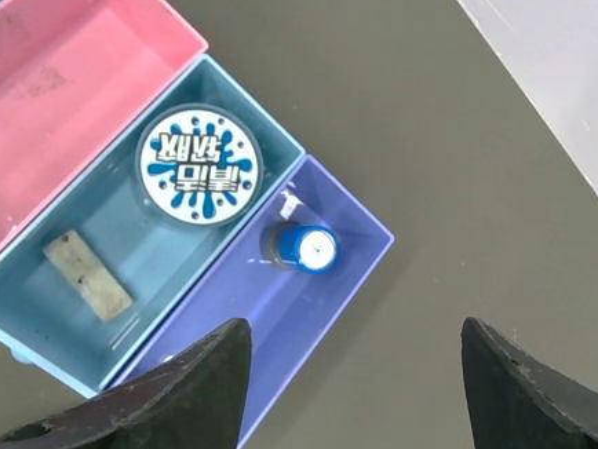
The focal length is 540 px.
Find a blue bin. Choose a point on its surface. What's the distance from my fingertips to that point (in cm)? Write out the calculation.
Where the fingertips would meet: pixel (355, 330), depth ≈ 14.9 cm
Blue bin: pixel (21, 300), depth ≈ 30.0 cm
Ahead = object depth - fingertip depth = 30.0 - 14.9 = 15.1 cm
Right of the fingertips ≈ -19.2 cm
Down from the fingertips ≈ 0.5 cm
Total distance = √(ahead² + right² + down²) = √(15.1² + (-19.2)² + 0.5²) = 24.4 cm
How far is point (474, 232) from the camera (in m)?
0.438
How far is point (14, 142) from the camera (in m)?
0.301
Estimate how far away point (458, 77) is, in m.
0.430
